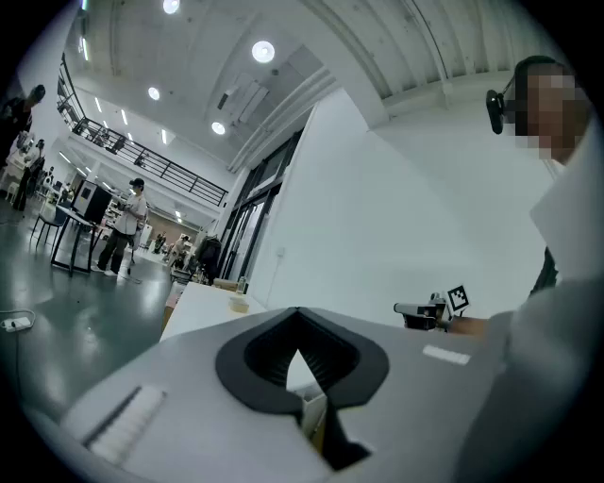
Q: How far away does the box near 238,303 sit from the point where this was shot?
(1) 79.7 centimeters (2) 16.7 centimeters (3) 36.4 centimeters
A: 1
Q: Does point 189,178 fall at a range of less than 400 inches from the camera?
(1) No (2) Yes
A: 2
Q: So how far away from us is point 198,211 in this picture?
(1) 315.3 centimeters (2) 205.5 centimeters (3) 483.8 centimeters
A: 3
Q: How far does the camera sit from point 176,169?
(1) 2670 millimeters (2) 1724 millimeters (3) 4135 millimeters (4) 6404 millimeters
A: 3
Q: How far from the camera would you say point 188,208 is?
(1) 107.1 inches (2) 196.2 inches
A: 2
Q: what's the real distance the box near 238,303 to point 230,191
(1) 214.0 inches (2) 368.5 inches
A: 1
